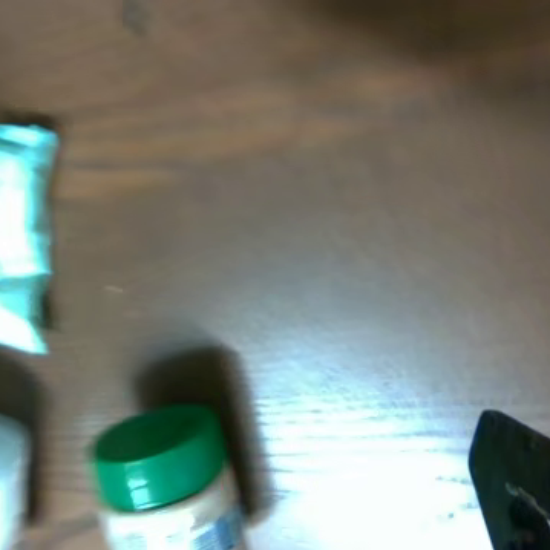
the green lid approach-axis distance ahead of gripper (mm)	95
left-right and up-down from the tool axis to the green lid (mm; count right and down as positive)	(-27, 98)
